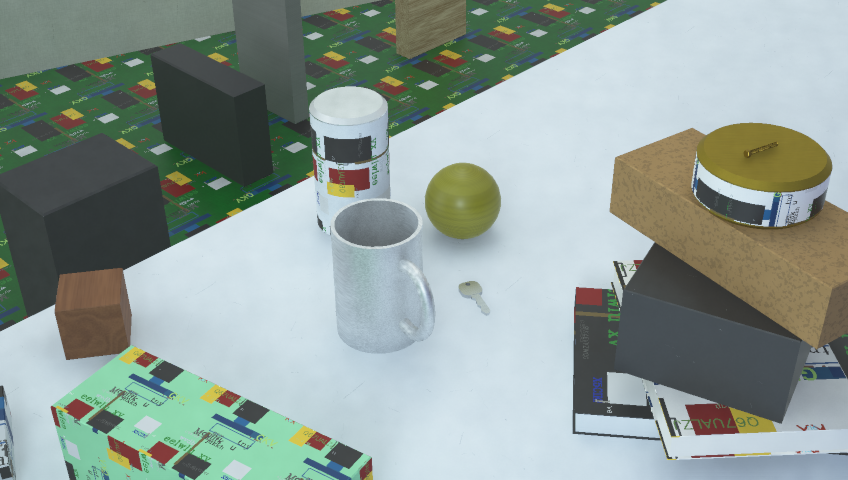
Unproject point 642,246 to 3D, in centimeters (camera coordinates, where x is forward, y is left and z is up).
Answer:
(96.7, -19.0, -0.6)

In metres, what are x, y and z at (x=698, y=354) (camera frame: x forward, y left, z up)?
(0.728, -0.180, -0.075)

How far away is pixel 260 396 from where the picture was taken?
0.812 m

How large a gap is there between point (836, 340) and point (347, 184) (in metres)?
0.407

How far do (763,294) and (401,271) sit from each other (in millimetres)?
255

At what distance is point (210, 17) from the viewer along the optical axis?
3600 mm

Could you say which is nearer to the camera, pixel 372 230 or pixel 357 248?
pixel 357 248

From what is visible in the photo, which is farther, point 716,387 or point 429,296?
point 429,296

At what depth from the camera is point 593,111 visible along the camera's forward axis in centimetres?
117.4

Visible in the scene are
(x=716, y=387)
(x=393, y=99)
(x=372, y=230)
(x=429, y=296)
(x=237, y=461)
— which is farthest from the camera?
(x=393, y=99)

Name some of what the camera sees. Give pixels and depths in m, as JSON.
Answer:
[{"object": "can", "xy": [348, 149], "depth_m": 0.920}, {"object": "block", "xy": [93, 313], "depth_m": 0.827}]

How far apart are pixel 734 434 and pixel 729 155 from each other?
180 millimetres

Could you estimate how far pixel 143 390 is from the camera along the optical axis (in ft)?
2.345

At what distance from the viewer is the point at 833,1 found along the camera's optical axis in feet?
4.642

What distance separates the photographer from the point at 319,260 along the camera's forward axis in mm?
953

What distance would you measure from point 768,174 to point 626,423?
7.84 inches

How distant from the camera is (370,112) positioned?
916mm

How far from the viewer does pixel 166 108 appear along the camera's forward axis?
2.963 meters
